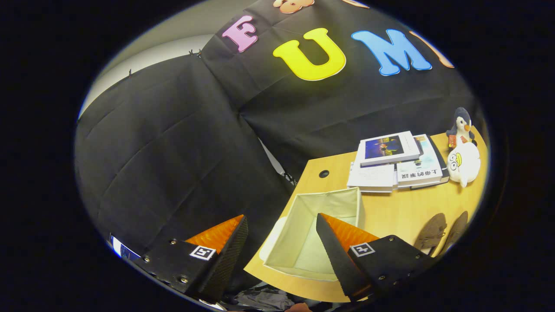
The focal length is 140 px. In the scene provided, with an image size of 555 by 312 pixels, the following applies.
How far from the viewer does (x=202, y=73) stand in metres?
0.696

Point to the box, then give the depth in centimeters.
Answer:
(284, 235), 33.6 centimeters

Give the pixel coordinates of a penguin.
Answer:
(460, 125)

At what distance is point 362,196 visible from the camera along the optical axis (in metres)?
0.446

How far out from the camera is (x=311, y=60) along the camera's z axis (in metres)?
0.503

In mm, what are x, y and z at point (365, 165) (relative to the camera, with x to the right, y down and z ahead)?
(317, 18, 471)

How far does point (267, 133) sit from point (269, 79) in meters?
0.427

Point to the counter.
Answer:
(403, 208)

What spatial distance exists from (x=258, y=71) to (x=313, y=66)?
1.063ft

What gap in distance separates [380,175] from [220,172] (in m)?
0.795

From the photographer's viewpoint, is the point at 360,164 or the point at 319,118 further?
the point at 319,118

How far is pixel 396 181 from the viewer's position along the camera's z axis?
34.7cm

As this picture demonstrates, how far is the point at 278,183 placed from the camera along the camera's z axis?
1.083 m

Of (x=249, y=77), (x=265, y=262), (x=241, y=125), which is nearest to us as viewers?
(x=265, y=262)

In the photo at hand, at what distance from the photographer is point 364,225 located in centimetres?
34.9

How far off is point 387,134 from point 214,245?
32.27 inches

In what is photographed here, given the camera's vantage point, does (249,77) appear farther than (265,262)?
Yes

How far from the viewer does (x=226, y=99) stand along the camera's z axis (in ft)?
2.796

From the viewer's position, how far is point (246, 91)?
2.600 ft

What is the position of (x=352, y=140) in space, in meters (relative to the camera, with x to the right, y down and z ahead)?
(0.397, -0.137, 0.716)
